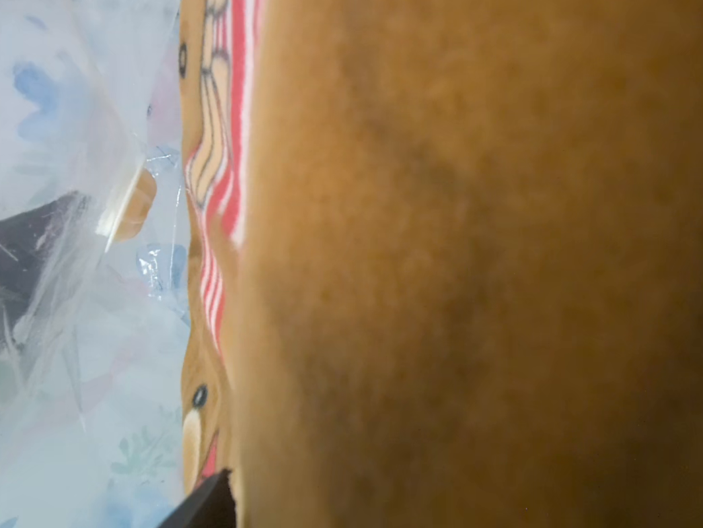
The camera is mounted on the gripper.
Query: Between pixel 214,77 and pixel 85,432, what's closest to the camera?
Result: pixel 214,77
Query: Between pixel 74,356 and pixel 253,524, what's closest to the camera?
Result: pixel 253,524
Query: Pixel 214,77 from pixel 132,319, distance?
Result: ~590 millimeters
